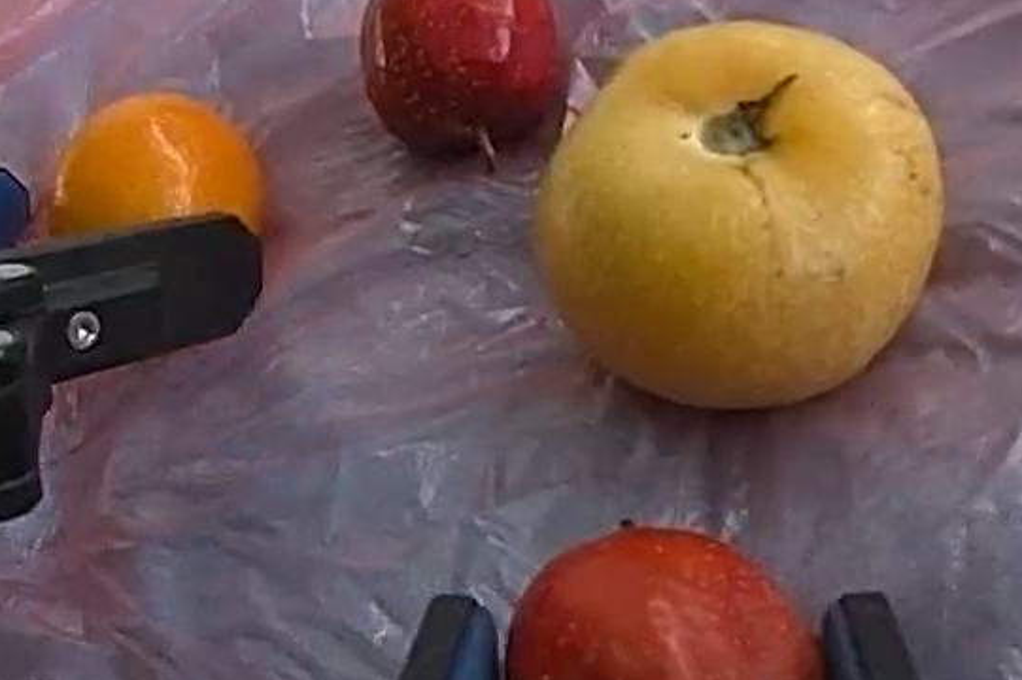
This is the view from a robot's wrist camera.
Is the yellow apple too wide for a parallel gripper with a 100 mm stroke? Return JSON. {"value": false}
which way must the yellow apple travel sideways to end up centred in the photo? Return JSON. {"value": "left"}
